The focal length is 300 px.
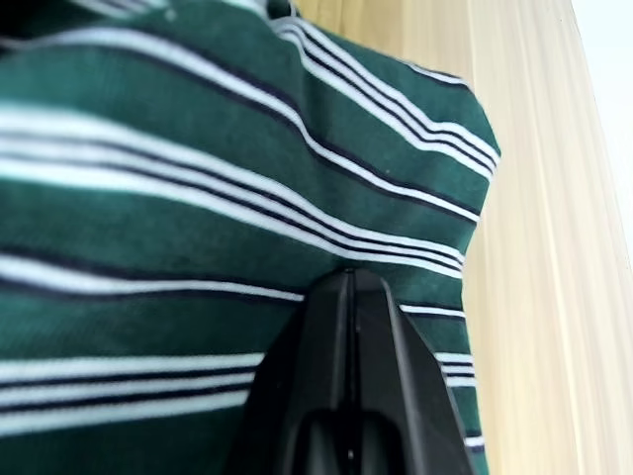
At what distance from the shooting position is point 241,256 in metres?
0.076

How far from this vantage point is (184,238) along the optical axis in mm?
69

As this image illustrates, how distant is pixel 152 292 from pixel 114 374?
1.8 centimetres

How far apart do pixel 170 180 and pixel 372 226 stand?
6.3 cm

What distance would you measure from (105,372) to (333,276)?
0.191ft

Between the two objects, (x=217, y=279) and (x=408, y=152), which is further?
(x=408, y=152)

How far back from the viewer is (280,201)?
8.0cm

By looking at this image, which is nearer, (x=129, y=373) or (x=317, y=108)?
(x=129, y=373)

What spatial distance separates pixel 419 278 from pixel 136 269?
9.1cm

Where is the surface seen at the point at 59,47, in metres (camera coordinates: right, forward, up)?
(-0.051, 0.057, 0.040)

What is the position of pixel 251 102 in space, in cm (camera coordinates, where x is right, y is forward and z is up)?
(-1.8, 7.4, 3.8)

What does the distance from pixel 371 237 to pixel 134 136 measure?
72 millimetres

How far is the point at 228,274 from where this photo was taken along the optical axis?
0.246 ft

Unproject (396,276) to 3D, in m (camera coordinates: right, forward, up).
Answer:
(0.026, 0.109, -0.008)

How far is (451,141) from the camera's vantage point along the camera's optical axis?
0.407 feet

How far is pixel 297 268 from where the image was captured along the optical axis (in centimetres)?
8.6

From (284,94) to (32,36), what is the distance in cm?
5.6

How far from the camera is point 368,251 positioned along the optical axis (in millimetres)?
103

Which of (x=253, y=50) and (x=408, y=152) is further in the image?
(x=408, y=152)

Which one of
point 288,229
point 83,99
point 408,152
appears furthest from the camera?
point 408,152

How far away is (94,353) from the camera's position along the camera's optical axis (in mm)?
61

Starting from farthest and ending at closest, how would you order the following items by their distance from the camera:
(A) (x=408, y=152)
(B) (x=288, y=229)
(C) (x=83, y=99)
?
(A) (x=408, y=152) > (B) (x=288, y=229) > (C) (x=83, y=99)

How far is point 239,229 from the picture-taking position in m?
0.075
